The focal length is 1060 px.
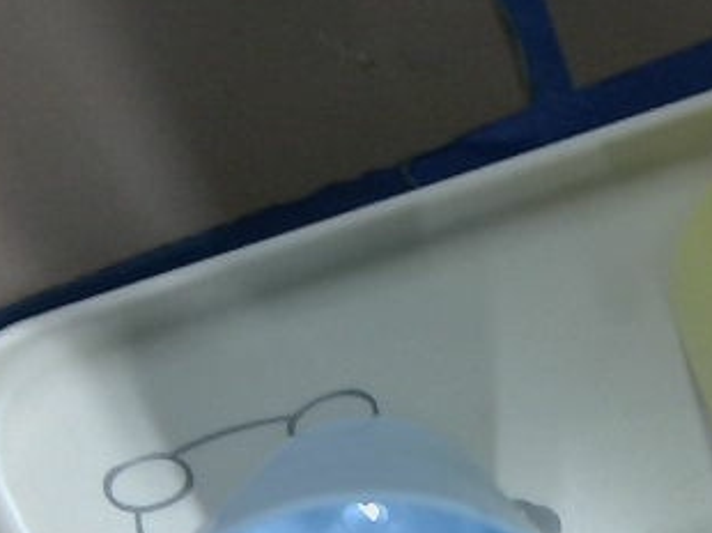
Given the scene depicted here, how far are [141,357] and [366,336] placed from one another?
4.5cm

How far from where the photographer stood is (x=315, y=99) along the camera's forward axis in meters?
0.213

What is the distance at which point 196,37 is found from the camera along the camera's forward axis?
0.699 feet

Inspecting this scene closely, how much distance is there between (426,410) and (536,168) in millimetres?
54

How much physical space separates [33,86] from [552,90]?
0.099 meters

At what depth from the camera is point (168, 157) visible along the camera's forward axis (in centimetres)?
21.8

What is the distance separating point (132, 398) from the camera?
22.3cm

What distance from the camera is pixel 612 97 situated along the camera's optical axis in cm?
20.9

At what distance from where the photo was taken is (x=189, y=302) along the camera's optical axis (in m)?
0.217

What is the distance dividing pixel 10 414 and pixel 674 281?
5.36 inches

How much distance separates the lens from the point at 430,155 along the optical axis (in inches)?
8.41

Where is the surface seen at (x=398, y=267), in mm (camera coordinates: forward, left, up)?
(214, -9, 0)

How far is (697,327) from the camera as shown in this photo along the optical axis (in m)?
0.176

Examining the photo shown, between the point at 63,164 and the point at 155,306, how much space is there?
3.3 cm

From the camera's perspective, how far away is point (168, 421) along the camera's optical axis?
224 mm

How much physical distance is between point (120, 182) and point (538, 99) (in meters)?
0.083

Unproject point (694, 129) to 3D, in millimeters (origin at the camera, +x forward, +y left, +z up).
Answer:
(204, -65, 27)

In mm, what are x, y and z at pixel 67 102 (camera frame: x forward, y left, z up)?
(217, 54, 31)
